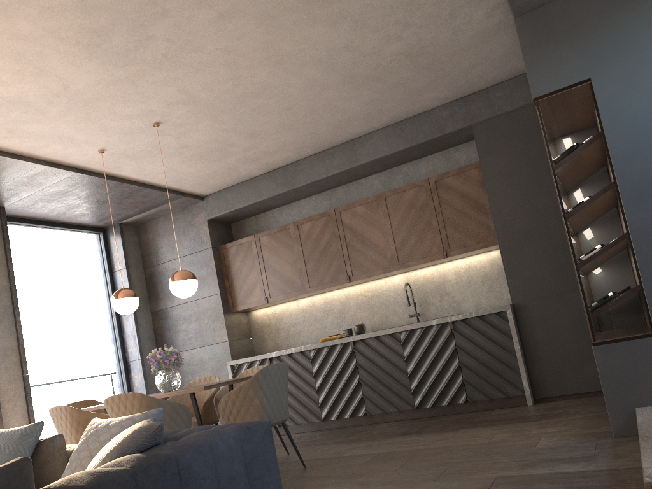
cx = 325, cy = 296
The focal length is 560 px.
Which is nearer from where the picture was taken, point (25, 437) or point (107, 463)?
point (107, 463)

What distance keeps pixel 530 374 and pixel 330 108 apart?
3.11 metres

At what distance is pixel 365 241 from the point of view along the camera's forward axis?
6226 millimetres

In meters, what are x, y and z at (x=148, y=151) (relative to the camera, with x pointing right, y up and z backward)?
(-1.71, 1.39, -5.42)

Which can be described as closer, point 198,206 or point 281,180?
point 281,180

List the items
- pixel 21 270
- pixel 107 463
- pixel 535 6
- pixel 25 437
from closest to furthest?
pixel 107 463
pixel 25 437
pixel 535 6
pixel 21 270

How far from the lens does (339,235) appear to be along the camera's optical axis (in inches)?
251

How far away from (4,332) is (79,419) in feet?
7.29

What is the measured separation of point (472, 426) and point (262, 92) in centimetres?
329

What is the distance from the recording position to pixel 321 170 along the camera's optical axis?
6317 millimetres

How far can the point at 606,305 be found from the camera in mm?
3451

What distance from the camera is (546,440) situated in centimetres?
371

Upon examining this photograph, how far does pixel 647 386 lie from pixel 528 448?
0.79m

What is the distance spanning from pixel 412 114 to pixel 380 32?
1729 millimetres

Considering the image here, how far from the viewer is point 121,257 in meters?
7.32

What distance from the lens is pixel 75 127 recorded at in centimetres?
466

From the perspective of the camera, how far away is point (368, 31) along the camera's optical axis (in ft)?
13.4

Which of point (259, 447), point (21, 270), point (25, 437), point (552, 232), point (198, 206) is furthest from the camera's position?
point (198, 206)

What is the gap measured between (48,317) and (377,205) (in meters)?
3.98

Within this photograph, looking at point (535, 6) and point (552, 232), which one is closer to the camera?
point (535, 6)

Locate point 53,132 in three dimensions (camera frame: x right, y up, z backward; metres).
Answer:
(-2.26, 1.36, -4.67)

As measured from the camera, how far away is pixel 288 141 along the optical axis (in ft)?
19.1

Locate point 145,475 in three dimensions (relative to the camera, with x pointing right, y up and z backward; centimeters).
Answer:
(-66, -66, -205)
